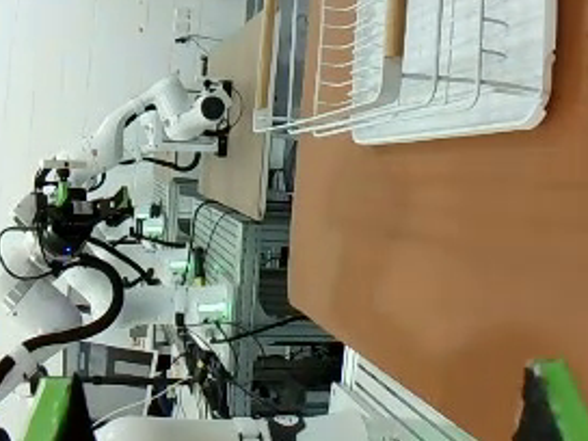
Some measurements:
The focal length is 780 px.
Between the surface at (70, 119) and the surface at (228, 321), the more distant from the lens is the surface at (70, 119).
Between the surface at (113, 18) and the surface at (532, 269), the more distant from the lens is the surface at (113, 18).
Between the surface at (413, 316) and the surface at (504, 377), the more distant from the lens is the surface at (413, 316).
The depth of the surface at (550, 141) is 60.4cm.
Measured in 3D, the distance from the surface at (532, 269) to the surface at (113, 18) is 355.7cm.
